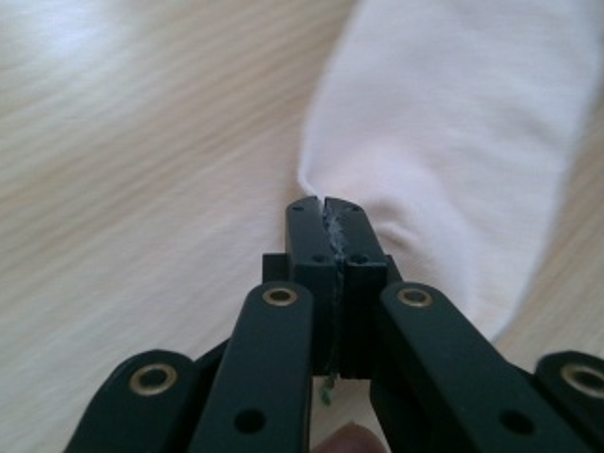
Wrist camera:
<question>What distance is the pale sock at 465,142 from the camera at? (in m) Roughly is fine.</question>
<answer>Close to 0.14 m.</answer>
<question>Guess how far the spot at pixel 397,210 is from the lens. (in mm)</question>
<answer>It's roughly 116 mm from the lens.</answer>
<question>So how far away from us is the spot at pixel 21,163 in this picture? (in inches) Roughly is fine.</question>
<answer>Roughly 5 in.</answer>
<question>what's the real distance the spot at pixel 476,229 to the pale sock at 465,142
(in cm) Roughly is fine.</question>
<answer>Close to 3 cm.</answer>
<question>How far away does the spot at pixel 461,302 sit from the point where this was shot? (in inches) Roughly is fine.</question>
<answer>Its depth is about 4 in.</answer>
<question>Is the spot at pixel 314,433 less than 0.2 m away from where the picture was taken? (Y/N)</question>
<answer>Y</answer>
